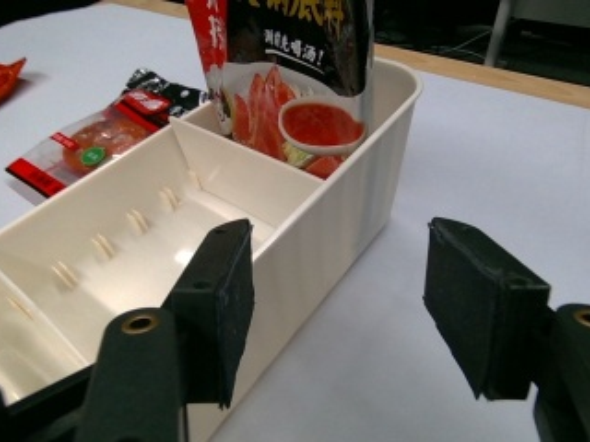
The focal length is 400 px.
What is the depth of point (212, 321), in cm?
7.1
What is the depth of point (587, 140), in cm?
29.4
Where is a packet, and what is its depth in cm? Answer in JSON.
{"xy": [98, 137], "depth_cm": 30.3}
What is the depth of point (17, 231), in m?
0.199
